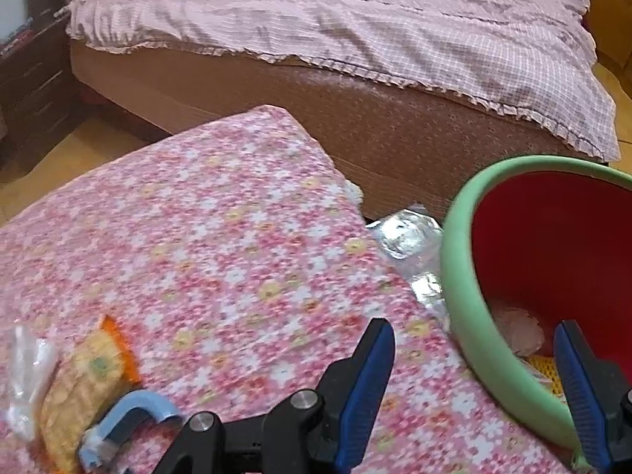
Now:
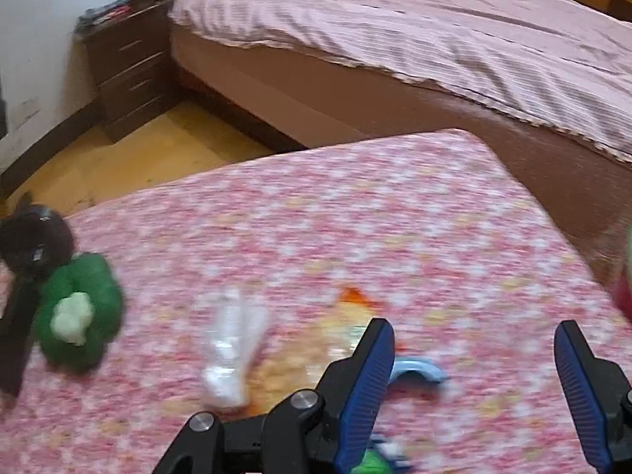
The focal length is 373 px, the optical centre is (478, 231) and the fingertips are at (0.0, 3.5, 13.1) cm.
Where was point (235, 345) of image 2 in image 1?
[21, 383]
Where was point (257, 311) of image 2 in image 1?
[40, 346]
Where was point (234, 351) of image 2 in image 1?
[21, 389]
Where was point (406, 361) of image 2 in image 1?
[135, 396]
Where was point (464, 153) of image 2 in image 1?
[261, 132]
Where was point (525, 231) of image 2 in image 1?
[304, 218]
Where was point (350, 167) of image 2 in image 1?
[143, 171]
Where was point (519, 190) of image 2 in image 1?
[317, 166]
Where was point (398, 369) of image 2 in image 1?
[125, 405]
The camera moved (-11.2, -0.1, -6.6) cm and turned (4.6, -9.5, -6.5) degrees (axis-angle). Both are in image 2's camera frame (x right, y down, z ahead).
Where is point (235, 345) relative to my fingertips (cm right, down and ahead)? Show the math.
Same point in image 1: (21, 383)
Lens distortion: too large to triangulate
Depth ≈ 16.0 cm
Right of the camera ≈ -12.9 cm
Down from the camera ≈ 6.0 cm
Offset = (right, down, depth) − fingertips = (-12.9, 6.0, 16.0) − (0.0, 3.5, 13.1) = (-12.9, 2.5, 2.9) cm
Is that point where the fingertips would close? no
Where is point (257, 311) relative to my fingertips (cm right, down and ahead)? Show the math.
Same point in image 1: (40, 346)
Lens distortion: too large to triangulate
Depth ≈ 18.9 cm
Right of the camera ≈ -13.1 cm
Down from the camera ≈ 4.7 cm
Offset = (right, down, depth) − fingertips = (-13.1, 4.7, 18.9) − (0.0, 3.5, 13.1) = (-13.1, 1.2, 5.8) cm
Is that point where the fingertips would close? no
